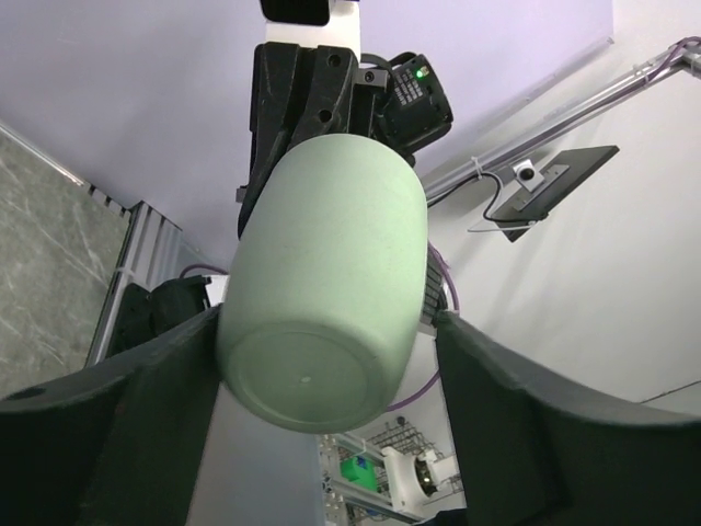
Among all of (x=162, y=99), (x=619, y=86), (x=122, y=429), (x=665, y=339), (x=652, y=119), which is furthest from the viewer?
(x=665, y=339)

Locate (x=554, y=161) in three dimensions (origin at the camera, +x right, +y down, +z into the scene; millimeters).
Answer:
(412, -209, 853)

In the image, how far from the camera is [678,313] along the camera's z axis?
1575 mm

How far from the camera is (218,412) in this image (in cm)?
68.9

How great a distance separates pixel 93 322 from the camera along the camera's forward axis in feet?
1.859

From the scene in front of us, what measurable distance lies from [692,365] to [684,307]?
1.889ft

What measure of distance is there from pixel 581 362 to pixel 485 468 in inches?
74.20

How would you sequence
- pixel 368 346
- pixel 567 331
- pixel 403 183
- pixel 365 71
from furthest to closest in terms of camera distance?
1. pixel 567 331
2. pixel 365 71
3. pixel 403 183
4. pixel 368 346

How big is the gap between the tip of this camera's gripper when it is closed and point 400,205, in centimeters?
4.6

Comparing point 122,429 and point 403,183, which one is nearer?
point 122,429

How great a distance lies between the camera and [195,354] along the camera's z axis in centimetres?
11.4

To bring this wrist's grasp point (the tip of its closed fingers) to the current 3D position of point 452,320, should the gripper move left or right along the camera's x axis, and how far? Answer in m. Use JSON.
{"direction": "right", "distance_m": 0.038}

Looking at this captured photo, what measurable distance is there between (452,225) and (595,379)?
51.23 inches

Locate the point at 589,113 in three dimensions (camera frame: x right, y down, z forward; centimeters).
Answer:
(42.3, -26.7, 74.5)

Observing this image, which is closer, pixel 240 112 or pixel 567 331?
pixel 240 112

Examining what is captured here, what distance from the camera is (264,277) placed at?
0.392 feet

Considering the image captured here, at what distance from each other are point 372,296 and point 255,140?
137mm

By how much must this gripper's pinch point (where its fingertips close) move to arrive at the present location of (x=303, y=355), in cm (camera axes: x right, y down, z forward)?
(-0.6, 0.7, -3.3)

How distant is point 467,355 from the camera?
113 millimetres

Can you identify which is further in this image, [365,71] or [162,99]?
[162,99]

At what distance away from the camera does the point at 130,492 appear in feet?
0.266

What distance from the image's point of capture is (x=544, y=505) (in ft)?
0.235

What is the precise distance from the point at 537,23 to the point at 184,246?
0.742 meters

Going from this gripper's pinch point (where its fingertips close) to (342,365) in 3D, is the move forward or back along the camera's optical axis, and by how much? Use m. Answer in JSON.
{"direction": "back", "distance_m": 0.032}

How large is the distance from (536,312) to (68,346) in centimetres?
131.0

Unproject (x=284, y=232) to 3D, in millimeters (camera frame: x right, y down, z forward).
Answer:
(-20, -10, 130)

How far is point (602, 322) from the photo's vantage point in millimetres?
1525
